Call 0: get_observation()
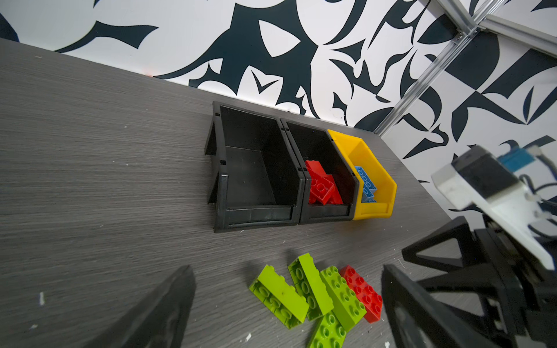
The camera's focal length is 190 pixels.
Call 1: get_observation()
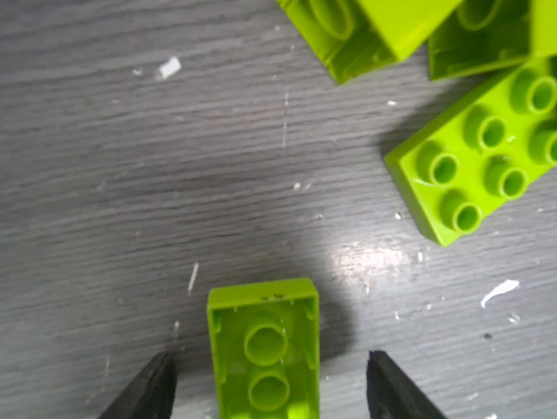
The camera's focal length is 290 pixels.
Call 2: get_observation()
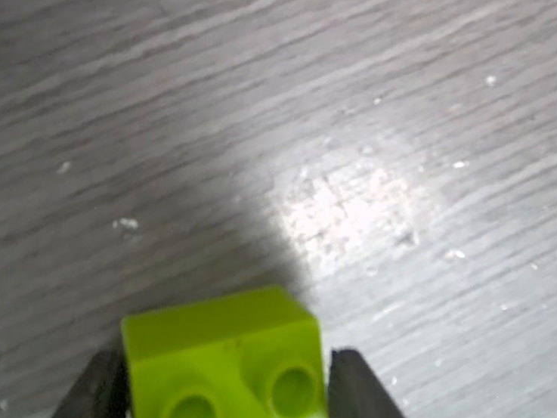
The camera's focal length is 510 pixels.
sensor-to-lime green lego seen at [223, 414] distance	0.087 meters
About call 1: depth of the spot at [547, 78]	0.079 meters
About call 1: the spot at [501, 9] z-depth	0.065 meters
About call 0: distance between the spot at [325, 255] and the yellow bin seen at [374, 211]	0.142 meters
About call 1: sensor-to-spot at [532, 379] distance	0.127 meters
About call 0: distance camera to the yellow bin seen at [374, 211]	0.385 meters
